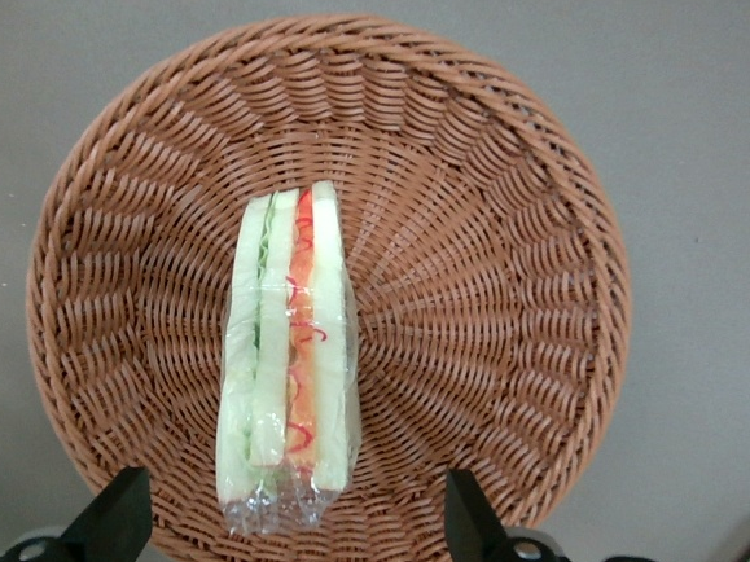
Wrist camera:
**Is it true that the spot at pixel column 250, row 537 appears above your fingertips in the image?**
no

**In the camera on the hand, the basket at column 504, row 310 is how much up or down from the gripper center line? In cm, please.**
up by 3.6

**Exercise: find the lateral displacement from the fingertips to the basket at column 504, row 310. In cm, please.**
right by 10.5

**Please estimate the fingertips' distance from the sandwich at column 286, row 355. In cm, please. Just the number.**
5.3

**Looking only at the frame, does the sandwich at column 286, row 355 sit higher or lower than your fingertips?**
higher

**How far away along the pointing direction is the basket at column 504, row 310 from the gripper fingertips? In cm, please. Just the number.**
12.4

